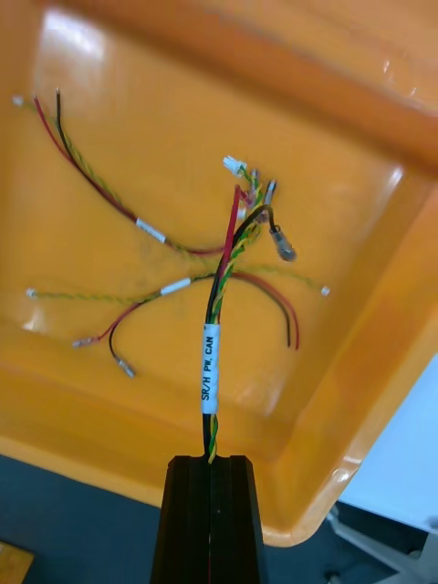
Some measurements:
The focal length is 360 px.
Query: Let me know the depth of the spot at pixel column 204, row 151.
Result: 24.0cm
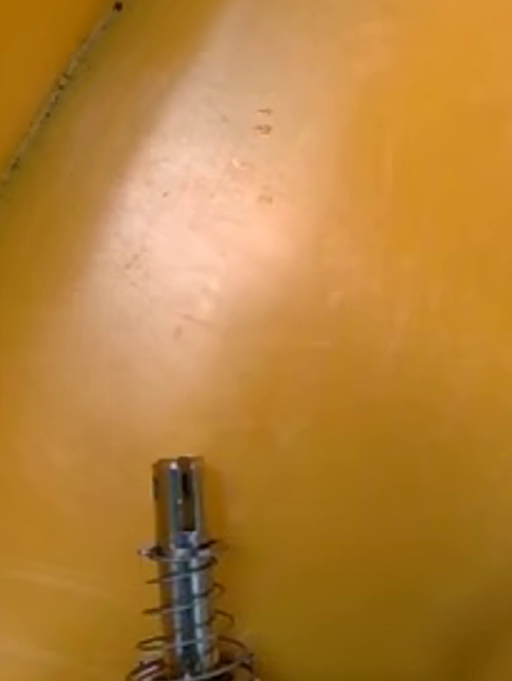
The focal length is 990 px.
Query: Let me know the depth of the spot at pixel column 246, row 128.
Result: 11.5cm
